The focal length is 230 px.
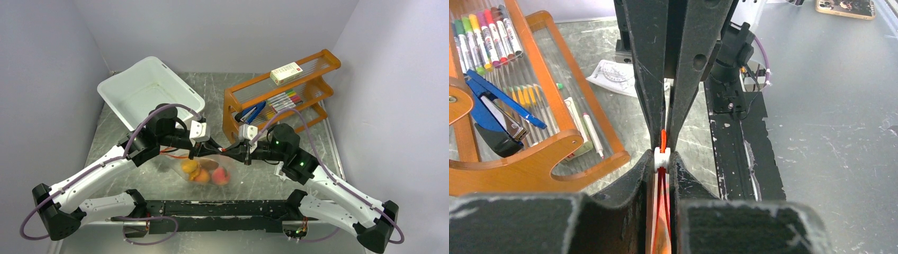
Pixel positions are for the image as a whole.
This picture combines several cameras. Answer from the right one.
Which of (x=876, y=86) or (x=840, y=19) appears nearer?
(x=876, y=86)

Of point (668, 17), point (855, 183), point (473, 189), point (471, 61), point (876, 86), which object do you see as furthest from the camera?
point (876, 86)

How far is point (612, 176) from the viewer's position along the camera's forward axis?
433mm

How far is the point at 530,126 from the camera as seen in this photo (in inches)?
12.26

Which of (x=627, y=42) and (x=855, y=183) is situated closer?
(x=627, y=42)

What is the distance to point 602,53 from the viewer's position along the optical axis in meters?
0.577

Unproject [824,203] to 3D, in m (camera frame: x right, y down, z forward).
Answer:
(0.266, 0.131, 0.395)

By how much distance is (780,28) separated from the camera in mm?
596

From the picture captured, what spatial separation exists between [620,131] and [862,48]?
0.616 metres

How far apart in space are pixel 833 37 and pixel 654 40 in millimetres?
646

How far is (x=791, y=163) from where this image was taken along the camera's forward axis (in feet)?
1.408

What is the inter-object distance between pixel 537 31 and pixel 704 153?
56.1 cm

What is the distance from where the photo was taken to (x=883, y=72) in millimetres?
522

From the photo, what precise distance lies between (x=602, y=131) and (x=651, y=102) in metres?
0.341

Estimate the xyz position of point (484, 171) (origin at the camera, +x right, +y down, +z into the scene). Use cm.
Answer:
(-20.8, 4.8, 24.9)

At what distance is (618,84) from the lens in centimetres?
52.7

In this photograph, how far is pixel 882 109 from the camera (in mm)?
478
